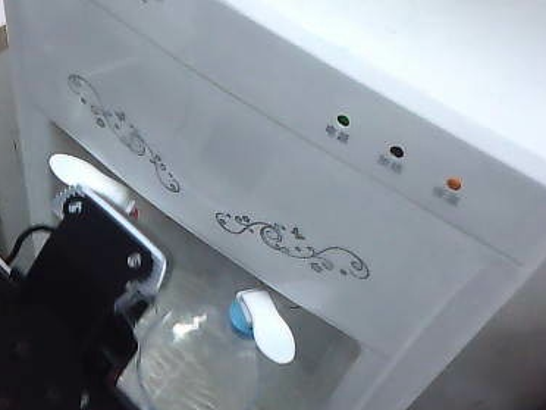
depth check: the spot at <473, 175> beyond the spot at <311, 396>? No
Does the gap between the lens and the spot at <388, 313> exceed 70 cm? No
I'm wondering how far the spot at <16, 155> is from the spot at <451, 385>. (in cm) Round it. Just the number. 58
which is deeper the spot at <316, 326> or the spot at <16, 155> spot at <16, 155>
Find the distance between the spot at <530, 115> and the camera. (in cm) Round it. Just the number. 25
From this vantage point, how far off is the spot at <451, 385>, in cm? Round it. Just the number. 84
